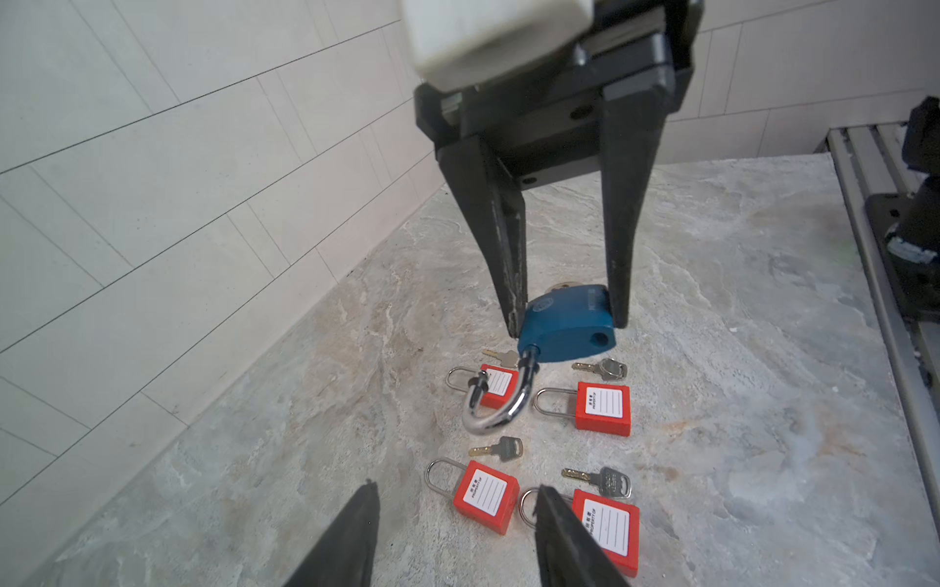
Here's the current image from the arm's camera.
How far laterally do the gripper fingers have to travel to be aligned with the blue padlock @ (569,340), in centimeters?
To line the gripper up with the blue padlock @ (569,340), it needs to move 4.7 centimeters right.
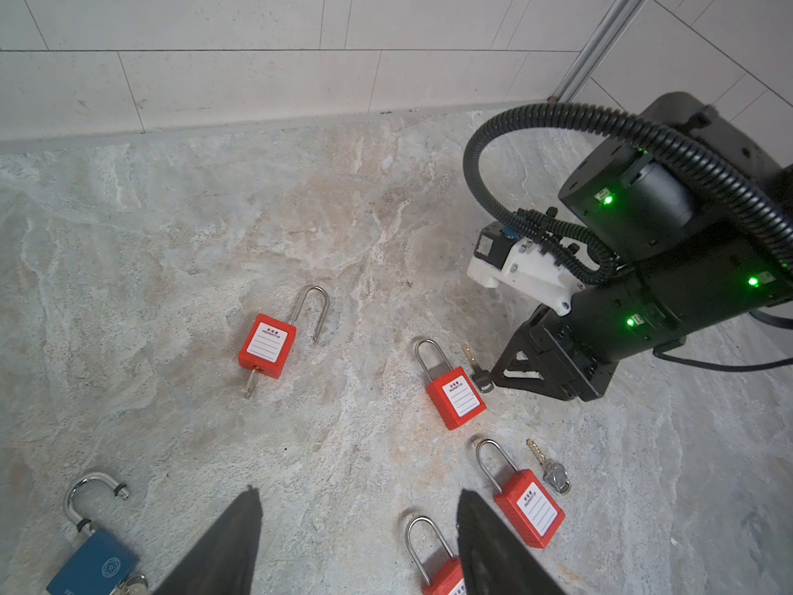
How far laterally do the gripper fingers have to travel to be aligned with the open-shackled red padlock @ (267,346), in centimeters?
To line the gripper up with the open-shackled red padlock @ (267,346), it needs to move 7.7 centimeters left.
